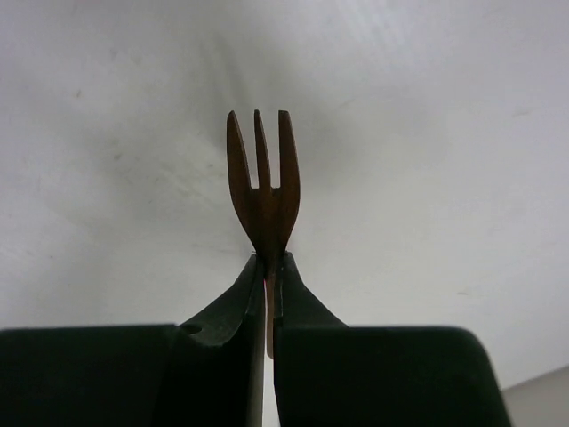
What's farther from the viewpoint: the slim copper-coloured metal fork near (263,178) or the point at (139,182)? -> The point at (139,182).
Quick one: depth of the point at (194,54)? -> About 12.6 centimeters.
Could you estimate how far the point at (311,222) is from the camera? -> About 18.1 centimeters.
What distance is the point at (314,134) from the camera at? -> About 15.0 centimeters.
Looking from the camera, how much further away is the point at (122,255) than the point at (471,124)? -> About 2.9 centimeters.
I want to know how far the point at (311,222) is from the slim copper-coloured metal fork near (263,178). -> About 5.3 centimeters.
